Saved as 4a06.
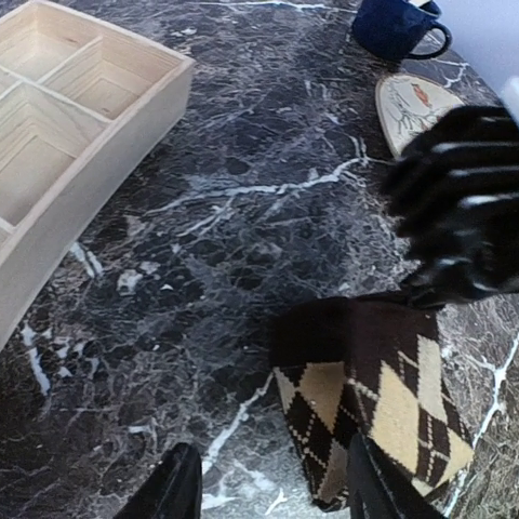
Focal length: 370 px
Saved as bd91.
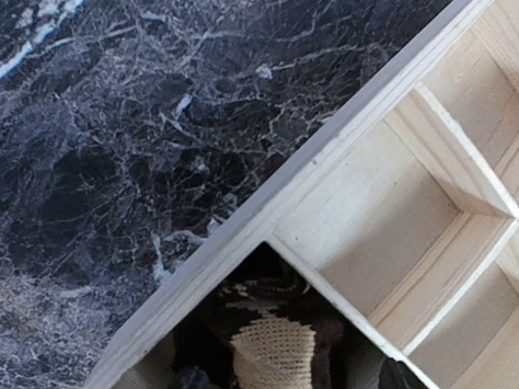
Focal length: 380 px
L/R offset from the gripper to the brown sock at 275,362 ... left by 0.2 inches
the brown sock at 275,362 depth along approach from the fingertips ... 0.6 inches
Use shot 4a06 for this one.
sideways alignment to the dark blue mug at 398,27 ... right by 5.8 inches
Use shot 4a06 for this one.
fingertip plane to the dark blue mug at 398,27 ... 14.3 inches
